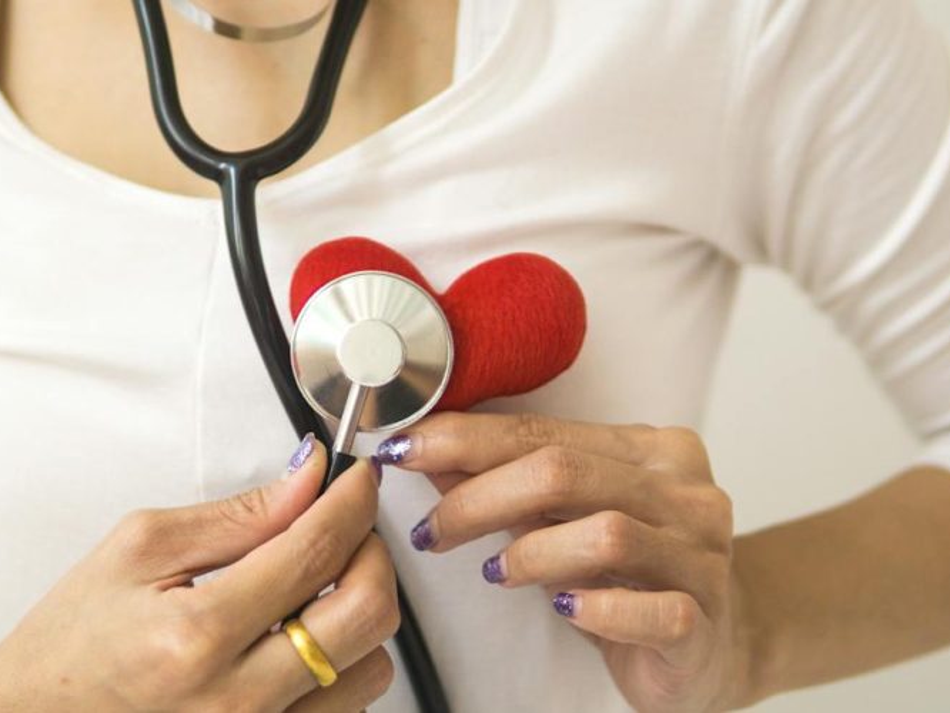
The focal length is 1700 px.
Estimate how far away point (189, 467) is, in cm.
54.1
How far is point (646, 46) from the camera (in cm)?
55.0
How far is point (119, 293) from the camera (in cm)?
54.2
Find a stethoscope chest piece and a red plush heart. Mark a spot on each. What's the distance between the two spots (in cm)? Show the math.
Stethoscope chest piece: pixel (373, 354), depth ≈ 45.5 cm
Red plush heart: pixel (479, 311), depth ≈ 48.3 cm
Difference in the image plane ≈ 3.2 cm
Depth difference = 48.3 - 45.5 = 2.8 cm
Total distance = √(difference in the image plane² + depth difference²) = √(3.2² + 2.8²) = 4.3 cm
